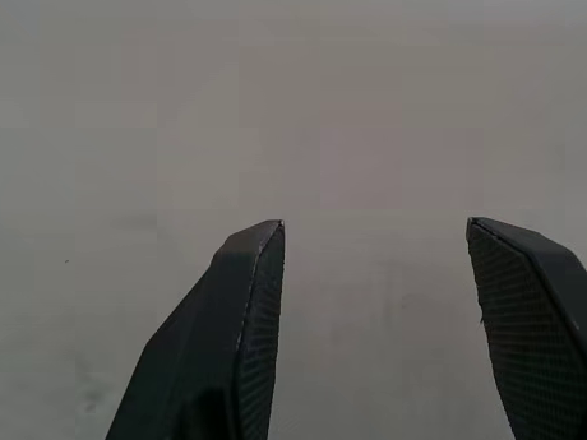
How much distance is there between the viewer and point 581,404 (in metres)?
0.060

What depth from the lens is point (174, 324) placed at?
0.070m

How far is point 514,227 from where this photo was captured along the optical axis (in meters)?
0.088

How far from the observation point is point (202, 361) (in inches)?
2.48

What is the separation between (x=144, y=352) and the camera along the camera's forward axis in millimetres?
68

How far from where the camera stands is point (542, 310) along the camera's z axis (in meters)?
0.068

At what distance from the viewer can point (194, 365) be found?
6.3cm

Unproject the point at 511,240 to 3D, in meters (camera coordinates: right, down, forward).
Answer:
(0.035, 0.003, 0.080)

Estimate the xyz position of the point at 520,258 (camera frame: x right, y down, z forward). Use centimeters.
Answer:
(3.4, 0.6, 7.4)

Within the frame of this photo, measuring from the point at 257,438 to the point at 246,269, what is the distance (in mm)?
23

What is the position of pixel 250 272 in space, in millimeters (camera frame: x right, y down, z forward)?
(-6, 8, 74)

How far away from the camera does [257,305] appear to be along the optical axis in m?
0.073

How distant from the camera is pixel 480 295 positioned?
0.312ft

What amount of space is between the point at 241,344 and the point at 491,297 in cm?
4.8
